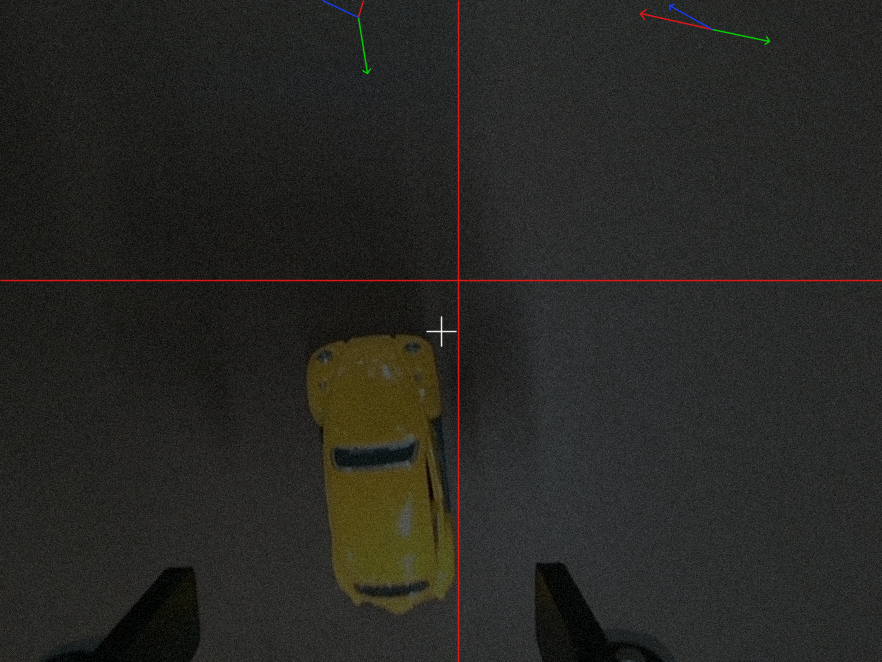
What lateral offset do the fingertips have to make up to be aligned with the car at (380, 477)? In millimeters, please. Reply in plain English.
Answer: In the left-right direction, the car at (380, 477) is displaced from the claw by 3 millimeters right.
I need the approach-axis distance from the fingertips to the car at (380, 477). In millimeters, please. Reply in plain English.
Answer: Counting only the direction the gripper points, the car at (380, 477) is ahead of the jaw tips by 10 millimeters.
